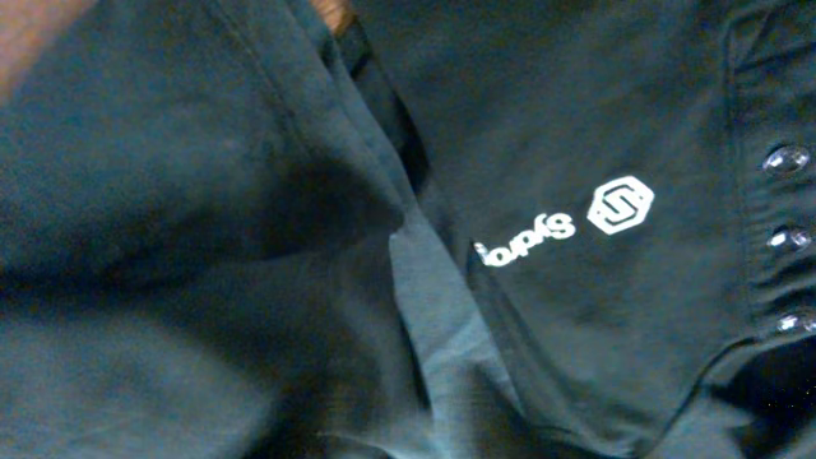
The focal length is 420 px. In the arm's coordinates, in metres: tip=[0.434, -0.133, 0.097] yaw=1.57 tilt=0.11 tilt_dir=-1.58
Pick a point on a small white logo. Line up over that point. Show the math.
Small white logo: pixel (625, 196)
Spot straight below the gripper: (428, 226)
Offset right in the image ≈ 0.078 m
Offset up in the image ≈ 0.015 m
Image right, in the arm's axes = (cos(yaw), sin(yaw)) = (cos(1.57), sin(1.57)) = (0.001, 1.000)
Image up, in the arm's axes = (-sin(yaw), cos(yaw)) = (-1.000, 0.001)
Move = offset right · image right + offset up · image up = 0.078 · (0.001, 1.000) + 0.015 · (-1.000, 0.001) = (-0.015, 0.078) m
Goal = tip + move = (0.434, -0.133) + (-0.015, 0.078) = (0.419, -0.055) m
Distance to move = √((-0.015)² + 0.078²) = 0.079 m
Lined up to begin with (within 0.02 m)? 0.079 ≥ 0.02, so no
